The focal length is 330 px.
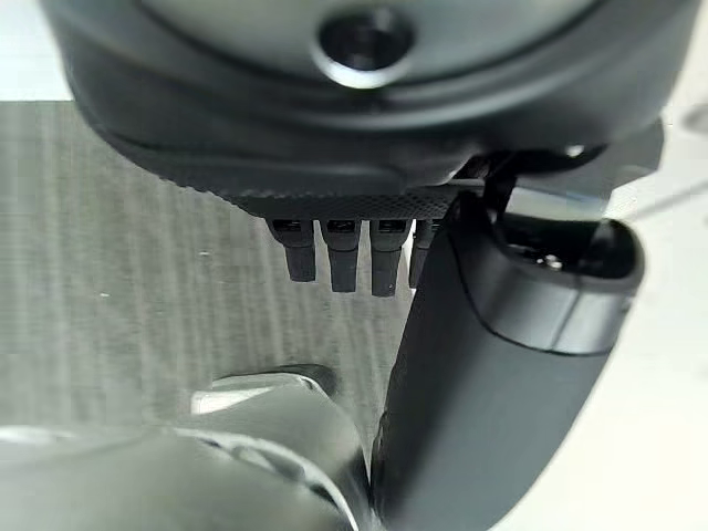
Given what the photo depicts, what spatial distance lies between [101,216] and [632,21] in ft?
2.132

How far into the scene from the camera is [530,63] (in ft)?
0.145

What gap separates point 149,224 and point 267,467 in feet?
1.809

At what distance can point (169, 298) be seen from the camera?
50.5 centimetres

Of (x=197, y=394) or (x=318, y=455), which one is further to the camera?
(x=197, y=394)

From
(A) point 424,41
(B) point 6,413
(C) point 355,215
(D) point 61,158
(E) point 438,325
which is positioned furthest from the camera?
(D) point 61,158

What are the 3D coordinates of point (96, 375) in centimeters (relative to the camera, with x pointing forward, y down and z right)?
(46.6, 13.5, -38.1)

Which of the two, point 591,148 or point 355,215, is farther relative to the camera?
point 355,215

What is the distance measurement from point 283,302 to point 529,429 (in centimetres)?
50.2

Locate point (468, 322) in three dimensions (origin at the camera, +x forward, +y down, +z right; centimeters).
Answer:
(6.0, 0.8, 1.8)

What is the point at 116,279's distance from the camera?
1.630 feet

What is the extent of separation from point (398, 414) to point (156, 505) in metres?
0.059

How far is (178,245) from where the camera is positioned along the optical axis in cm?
52.4

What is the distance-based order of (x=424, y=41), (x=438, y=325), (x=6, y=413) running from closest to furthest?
(x=424, y=41) → (x=438, y=325) → (x=6, y=413)

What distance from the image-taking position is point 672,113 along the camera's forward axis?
0.204 m

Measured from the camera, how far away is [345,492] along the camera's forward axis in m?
0.094

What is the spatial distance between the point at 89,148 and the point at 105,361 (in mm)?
334

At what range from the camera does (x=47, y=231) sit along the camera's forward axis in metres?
0.491

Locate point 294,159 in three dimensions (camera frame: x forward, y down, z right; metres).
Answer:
(0.058, -0.021, -0.013)

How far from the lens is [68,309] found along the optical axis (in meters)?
0.476

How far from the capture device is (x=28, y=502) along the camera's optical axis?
0.244ft

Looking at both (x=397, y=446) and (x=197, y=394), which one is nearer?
(x=397, y=446)

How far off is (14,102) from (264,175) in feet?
2.461
